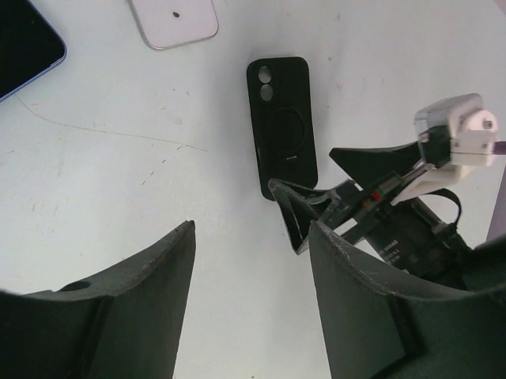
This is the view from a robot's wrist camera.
Does the ray from the fingers go within 4cm of the dark phone located at [278, 80]? (yes/no)

no

Along the approach vector, what's the offset from the TCP to the white phone located at [168, 23]?

19cm

After a 10cm push forward along its pointing axis, is the end effector still shy of the dark phone located at [278, 80]? (yes/no)

yes

